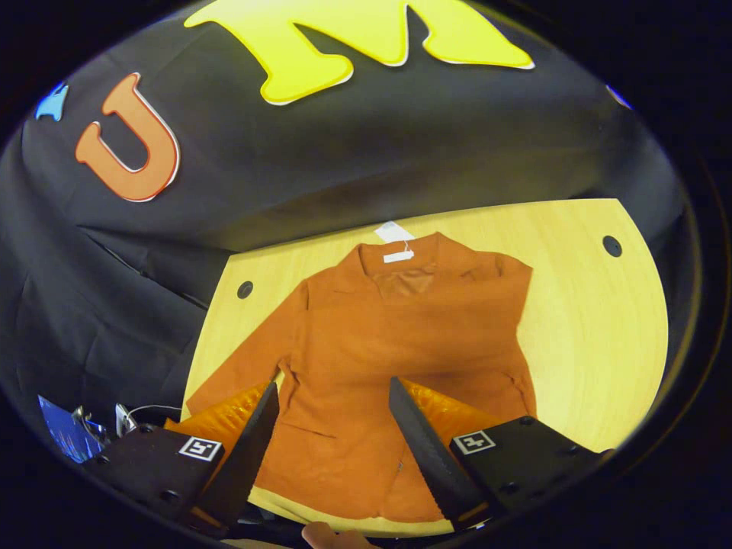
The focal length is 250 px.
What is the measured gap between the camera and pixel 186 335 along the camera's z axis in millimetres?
738

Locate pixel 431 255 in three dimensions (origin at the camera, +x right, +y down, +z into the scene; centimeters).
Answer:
(12.1, -4.1, 44.0)

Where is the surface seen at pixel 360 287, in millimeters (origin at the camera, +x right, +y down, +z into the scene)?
(-10, 26, 450)

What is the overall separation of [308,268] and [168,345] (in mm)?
729

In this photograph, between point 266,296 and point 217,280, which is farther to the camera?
point 217,280

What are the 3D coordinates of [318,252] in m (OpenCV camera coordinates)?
(-0.111, -0.058, 0.565)

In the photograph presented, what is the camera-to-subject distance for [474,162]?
32.8cm

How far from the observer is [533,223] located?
410 mm

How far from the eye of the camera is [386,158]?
32.8 centimetres

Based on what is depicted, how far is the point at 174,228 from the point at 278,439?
56.4 cm

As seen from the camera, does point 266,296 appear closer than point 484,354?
No

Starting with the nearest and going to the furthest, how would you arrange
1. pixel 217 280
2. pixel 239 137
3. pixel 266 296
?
pixel 239 137
pixel 266 296
pixel 217 280

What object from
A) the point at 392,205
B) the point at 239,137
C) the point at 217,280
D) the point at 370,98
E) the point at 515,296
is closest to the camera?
the point at 370,98

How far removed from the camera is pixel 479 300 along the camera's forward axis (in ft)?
1.156

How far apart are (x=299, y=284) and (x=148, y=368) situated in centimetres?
88.2

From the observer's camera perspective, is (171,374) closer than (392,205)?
No

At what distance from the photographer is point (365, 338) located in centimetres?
38.4

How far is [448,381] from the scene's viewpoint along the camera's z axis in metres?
0.306

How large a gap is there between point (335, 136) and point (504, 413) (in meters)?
0.487

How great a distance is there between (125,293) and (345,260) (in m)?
0.738

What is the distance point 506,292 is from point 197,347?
73.4 cm

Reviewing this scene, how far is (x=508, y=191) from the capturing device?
404 mm

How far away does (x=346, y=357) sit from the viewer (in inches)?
14.80
